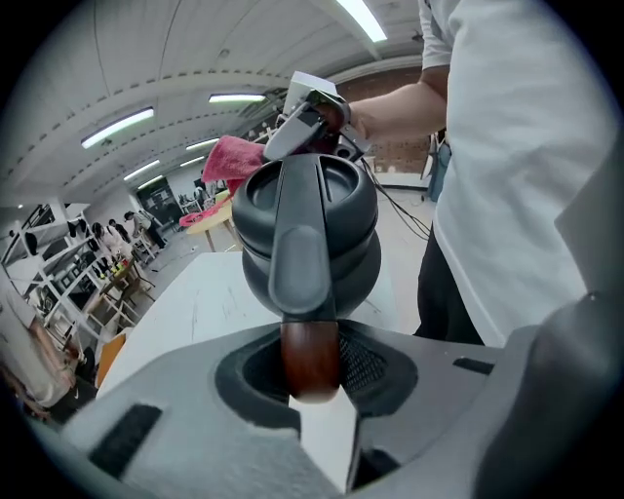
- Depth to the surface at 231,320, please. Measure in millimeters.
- Maybe 269 mm.
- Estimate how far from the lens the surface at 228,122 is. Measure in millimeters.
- Somewhere near 3472 mm.
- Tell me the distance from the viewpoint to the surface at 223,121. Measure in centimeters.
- Approximately 332.2 cm.
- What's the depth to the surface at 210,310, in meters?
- Around 0.298 m.
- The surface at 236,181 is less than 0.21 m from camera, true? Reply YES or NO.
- YES.
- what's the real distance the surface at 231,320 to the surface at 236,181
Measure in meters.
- 0.274 m or so.
